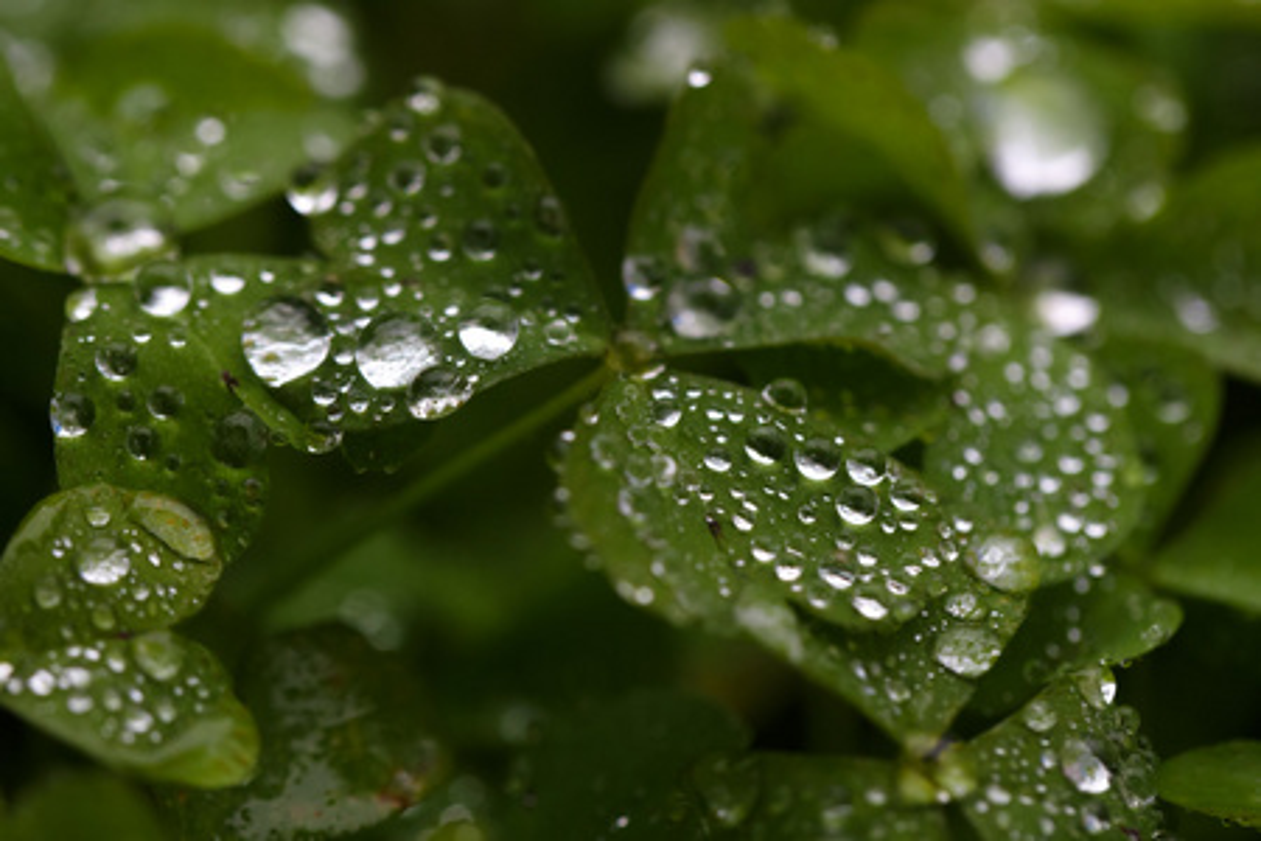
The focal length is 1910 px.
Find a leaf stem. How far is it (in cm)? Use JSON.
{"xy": [410, 497], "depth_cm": 5.3}
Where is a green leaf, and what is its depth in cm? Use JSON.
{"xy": [791, 542], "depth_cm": 4.6}
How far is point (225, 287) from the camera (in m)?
0.051
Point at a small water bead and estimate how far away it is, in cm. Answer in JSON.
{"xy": [116, 239], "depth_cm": 5.4}
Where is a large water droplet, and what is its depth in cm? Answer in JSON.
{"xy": [1043, 135], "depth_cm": 6.7}
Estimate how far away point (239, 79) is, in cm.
6.4
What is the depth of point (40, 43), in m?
0.070
